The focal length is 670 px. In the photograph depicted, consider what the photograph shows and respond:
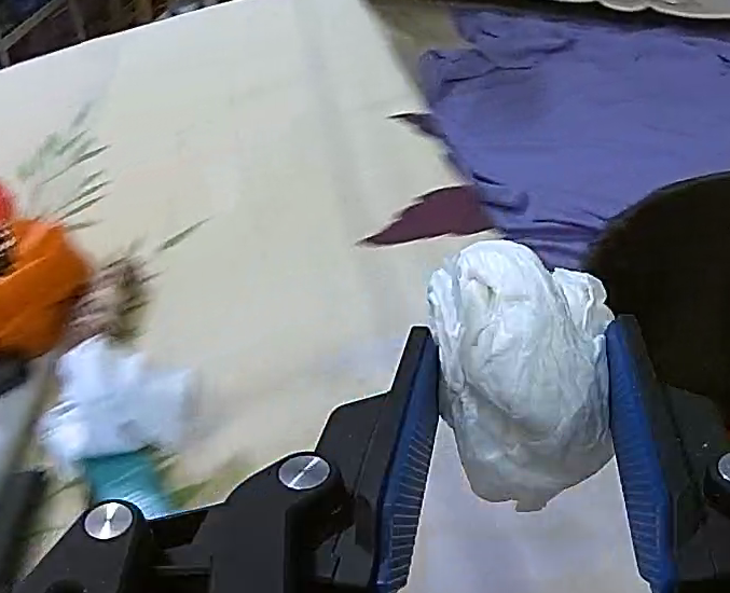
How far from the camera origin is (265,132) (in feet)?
1.003

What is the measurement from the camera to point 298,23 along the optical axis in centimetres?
38.2

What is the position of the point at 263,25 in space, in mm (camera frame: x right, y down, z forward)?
(-69, -164, 386)

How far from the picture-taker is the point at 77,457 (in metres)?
0.189

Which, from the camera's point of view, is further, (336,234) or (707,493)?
(336,234)

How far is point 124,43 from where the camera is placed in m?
0.405

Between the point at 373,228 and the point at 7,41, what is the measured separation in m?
1.491

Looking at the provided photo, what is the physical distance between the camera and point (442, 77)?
1448mm

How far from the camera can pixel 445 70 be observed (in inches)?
57.52

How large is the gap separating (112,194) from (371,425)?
0.778 ft

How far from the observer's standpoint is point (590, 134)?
4.061 feet

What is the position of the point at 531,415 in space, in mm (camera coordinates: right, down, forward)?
(27, 20, 107)

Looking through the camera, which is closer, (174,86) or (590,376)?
(590,376)

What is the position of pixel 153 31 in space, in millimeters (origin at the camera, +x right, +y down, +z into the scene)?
(-150, -169, 407)

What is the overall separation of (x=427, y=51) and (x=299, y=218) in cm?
139.4

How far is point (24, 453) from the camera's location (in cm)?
20.5

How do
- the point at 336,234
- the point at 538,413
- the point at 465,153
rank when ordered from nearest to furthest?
the point at 538,413, the point at 336,234, the point at 465,153

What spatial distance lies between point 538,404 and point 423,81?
1431 millimetres

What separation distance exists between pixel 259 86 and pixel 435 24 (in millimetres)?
1444

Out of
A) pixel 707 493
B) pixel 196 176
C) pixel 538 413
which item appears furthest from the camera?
pixel 196 176

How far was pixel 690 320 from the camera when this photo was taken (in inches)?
14.81

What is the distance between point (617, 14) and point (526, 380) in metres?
1.726

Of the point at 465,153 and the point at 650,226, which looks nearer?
the point at 650,226
